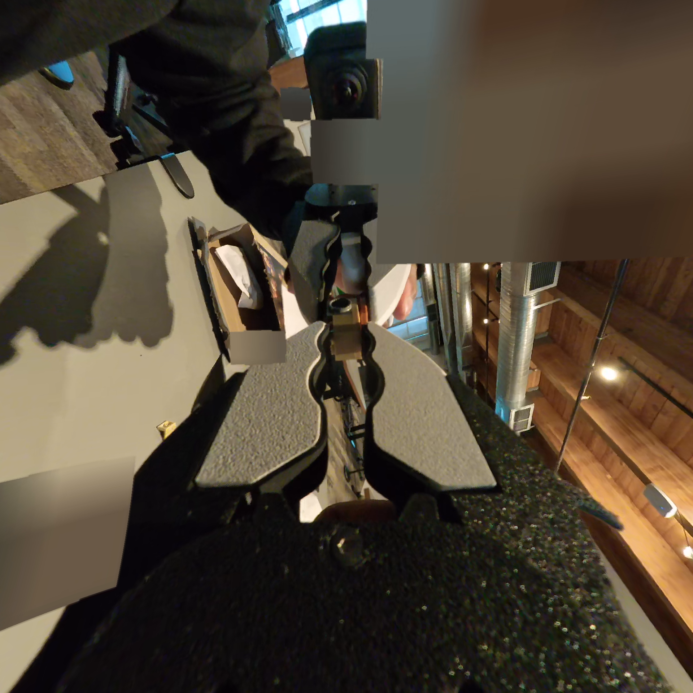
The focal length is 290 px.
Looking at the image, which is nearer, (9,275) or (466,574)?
(466,574)

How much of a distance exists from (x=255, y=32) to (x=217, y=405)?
36.7 centimetres

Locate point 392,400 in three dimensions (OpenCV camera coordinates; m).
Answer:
(0.013, 0.016, 0.085)

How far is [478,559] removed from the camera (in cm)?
4.8

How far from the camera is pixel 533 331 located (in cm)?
342.8

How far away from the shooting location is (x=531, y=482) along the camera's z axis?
0.211 feet

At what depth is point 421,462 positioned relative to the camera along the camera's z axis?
0.223 feet

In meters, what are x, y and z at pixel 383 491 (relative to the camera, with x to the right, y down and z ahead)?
(0.009, 0.037, 0.074)

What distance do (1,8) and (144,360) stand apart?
0.254 meters

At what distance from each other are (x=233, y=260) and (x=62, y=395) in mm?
370

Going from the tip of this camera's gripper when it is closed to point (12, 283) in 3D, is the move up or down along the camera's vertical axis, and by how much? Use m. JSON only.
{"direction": "up", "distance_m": 0.037}

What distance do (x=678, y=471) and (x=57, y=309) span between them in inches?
169.19

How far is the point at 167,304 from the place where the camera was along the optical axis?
1.235 feet

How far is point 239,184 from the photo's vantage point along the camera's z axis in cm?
31.7

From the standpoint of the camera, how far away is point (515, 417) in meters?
4.328

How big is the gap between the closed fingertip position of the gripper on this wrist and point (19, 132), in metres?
1.681

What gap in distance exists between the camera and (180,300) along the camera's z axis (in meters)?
0.403

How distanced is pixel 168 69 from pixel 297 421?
1.179ft

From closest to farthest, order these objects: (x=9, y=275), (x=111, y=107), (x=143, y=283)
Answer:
(x=9, y=275) < (x=143, y=283) < (x=111, y=107)

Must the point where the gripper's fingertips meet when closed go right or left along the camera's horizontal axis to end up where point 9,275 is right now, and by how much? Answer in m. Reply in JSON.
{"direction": "left", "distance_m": 0.249}

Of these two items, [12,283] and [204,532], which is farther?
[12,283]

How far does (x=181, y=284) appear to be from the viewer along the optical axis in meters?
0.418

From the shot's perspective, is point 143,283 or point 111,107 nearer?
point 143,283

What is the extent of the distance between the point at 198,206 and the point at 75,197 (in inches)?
10.96

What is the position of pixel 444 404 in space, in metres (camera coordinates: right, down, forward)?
(0.028, 0.017, 0.084)

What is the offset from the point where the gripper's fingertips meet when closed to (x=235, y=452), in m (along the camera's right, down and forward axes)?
(-0.026, 0.035, -0.075)

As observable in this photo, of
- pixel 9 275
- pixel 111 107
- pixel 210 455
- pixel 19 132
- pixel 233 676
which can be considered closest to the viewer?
pixel 233 676
